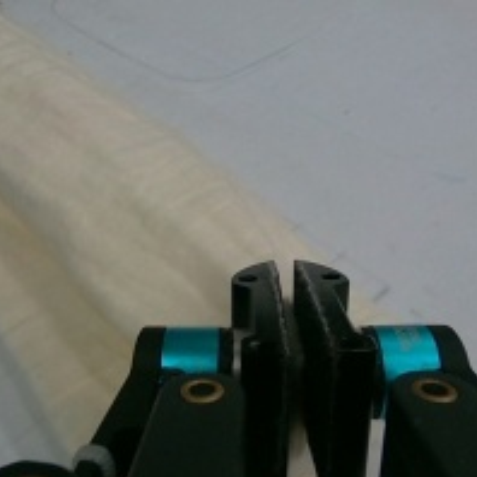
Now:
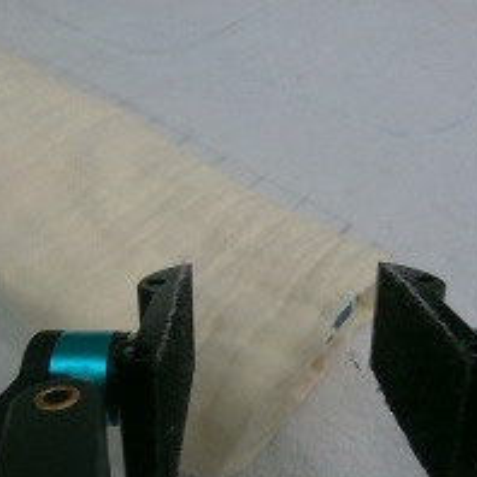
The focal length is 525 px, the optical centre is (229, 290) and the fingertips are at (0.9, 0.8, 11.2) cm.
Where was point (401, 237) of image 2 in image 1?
[445, 305]
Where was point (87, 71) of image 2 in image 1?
[128, 100]
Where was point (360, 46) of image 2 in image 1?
[419, 77]
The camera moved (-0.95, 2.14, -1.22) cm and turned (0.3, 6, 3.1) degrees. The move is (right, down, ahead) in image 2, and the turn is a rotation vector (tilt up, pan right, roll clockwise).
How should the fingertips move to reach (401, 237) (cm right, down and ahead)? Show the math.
In image 1: (445, 305)
Lens distortion: small
Without the rotation = (445, 305) rotated by (-0.3, -6, -3.1) degrees = (384, 297)
Shift in y = 297 - 237 = 60 px
Pixels from centre = 297 - 290 = 7 px
Depth = (focal length * move down - pixels from centre * move ahead) / shift = (525 * 2.14 - 7 * (-1.22)) / 60 = (1123.5 - (-8.54)) / 60 = 1132.04 / 60 = 18.9 cm
Right of the camera = (x - centre x) * depth / focal length = (401 - 229) * 18.9 / 525 = 6.2 cm
Down from the camera = (y - centre y) * depth / focal length = (237 - 290) * 18.9 / 525 = -1.9 cm
Offset = (right, down, depth) - fingertips = (6.2, -1.9, 18.9) - (0.9, 0.8, 11.2) = (5.3, -2.7, 7.7) cm
Would closing now pinch that exact spot? no
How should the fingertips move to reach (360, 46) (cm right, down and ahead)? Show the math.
In image 1: (419, 77)
Lens distortion: small
Without the rotation = (419, 77) rotated by (-0.3, -6, -3.1) degrees = (347, 78)
Shift in y = 78 - 46 = 32 px
Pixels from centre = 78 - 290 = -212 px
Depth = (focal length * move down - pixels from centre * move ahead) / shift = (525 * 2.14 - (-212) * (-1.22)) / 32 = (1123.5 - 258.64) / 32 = 864.86 / 32 = 27.0 cm
Right of the camera = (x - centre x) * depth / focal length = (360 - 229) * 27.0 / 525 = 6.7 cm
Down from the camera = (y - centre y) * depth / focal length = (46 - 290) * 27.0 / 525 = -12.5 cm
Offset = (right, down, depth) - fingertips = (6.7, -12.5, 27.0) - (0.9, 0.8, 11.2) = (5.8, -13.3, 15.8) cm
Would closing now pinch that exact spot? no
